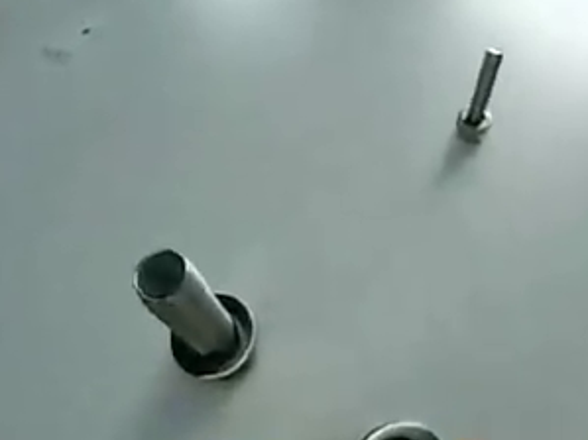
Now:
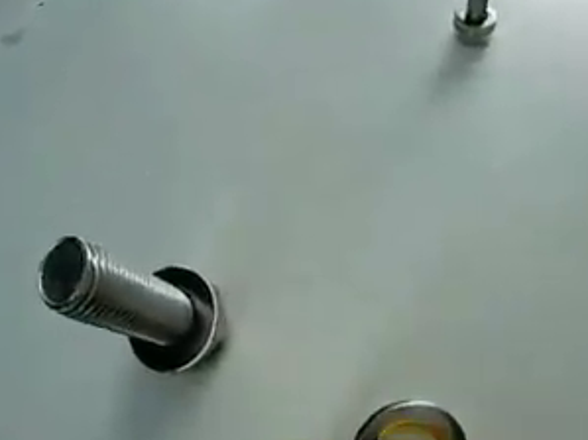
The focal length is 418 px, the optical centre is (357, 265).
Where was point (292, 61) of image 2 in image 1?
[322, 135]
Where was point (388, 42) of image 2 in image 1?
[402, 129]
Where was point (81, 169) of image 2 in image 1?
[123, 196]
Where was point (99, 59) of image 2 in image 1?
[142, 98]
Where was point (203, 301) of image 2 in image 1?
[240, 322]
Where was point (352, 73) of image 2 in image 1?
[372, 152]
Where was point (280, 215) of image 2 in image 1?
[307, 262]
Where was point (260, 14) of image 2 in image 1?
[295, 87]
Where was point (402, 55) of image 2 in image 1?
[413, 142]
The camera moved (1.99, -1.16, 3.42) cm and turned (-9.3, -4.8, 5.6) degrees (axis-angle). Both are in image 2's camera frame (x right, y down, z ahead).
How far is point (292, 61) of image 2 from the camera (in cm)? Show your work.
Same point in image 1: (322, 135)
Lens distortion: too large to triangulate
Depth ~ 17.4 cm
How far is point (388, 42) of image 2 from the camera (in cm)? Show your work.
Same point in image 1: (402, 129)
Lens distortion: too large to triangulate
Depth ~ 17.3 cm
